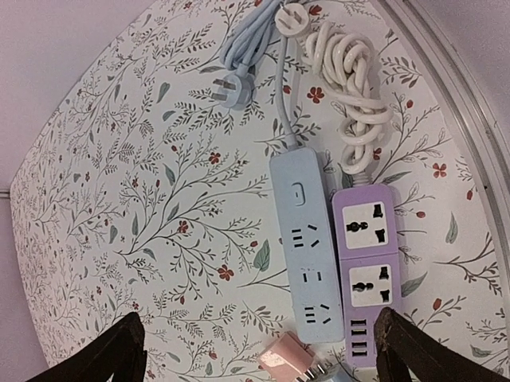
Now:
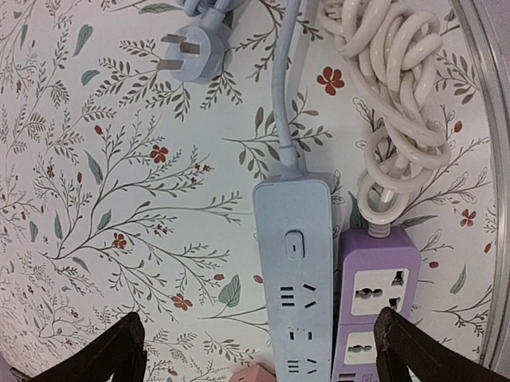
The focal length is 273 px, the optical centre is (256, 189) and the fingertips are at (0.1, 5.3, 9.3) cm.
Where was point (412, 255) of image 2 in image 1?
[383, 190]
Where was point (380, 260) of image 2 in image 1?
[359, 197]
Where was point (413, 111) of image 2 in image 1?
[354, 90]
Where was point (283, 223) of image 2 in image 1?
[288, 180]
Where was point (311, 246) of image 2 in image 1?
[309, 192]
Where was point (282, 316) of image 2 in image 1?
[295, 257]
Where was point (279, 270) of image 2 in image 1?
[289, 216]
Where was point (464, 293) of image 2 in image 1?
[462, 242]
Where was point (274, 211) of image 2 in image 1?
[282, 172]
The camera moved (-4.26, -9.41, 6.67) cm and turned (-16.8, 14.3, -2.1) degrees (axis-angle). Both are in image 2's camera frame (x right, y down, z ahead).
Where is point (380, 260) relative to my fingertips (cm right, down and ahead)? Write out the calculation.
Same point in image 1: (359, 197)
Lens distortion: significant, but it mostly cancels in the depth
Without the rotation = (359, 197) rotated by (16.8, -14.3, 2.1) degrees = (289, 119)
Shift in y = 119 - 260 = -141 px
Pixels from centre = 119 - 189 = -70 px
Depth = (focal length * move down - pixels from centre * move ahead) / shift = (273 * (-9.41) - (-70) * 6.67) / (-141) = (-2568.93 - (-466.9)) / (-141) = -2102.03 / (-141) = 14.9 cm
Right of the camera: about 7.5 cm
Down from the camera: about 4.3 cm
From the fingertips = (right, down, depth) - fingertips = (7.5, 4.3, 14.9) - (0.1, 5.3, 9.3) = (7.4, -1.0, 5.6) cm
Would the fingertips close on that exact spot? no
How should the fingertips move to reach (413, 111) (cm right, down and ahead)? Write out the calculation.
Same point in image 1: (354, 90)
Lens distortion: too large to triangulate
Estimated depth: about 11.3 cm
Right of the camera: about 7.6 cm
Down from the camera: about -3.8 cm
From the fingertips = (right, down, depth) - fingertips = (7.6, -3.8, 11.3) - (0.1, 5.3, 9.3) = (7.5, -9.1, 2.0) cm
Would the fingertips close on that exact spot? no
